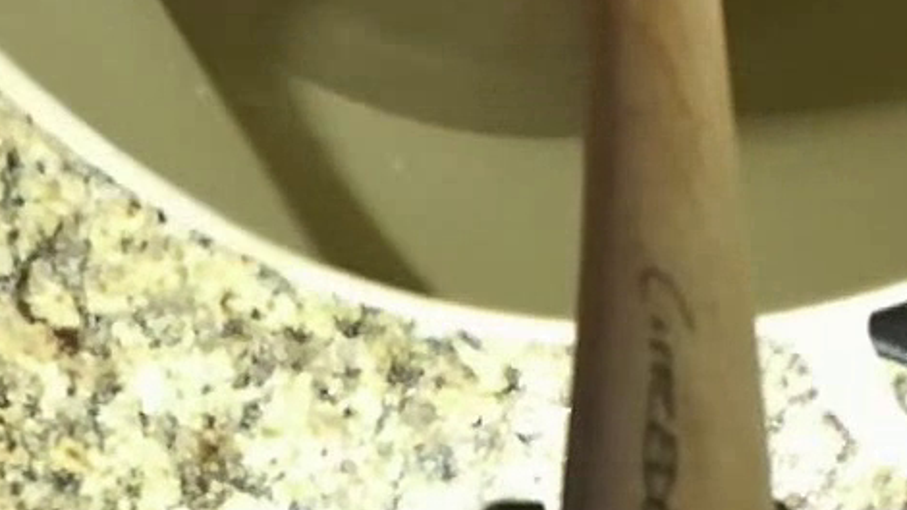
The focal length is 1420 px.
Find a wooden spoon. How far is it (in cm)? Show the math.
Location: (666, 503)
Opposite edges: (577, 331), (753, 331)
Size in the image = 753 - 577 = 176 px
Real size: about 1.8 cm
Distance from the camera = focal length * real size / size in the image = 1420 * 1.8 / 176 = 14.5 cm
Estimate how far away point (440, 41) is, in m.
0.25
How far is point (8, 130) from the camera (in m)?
0.36
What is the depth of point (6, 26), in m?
0.19
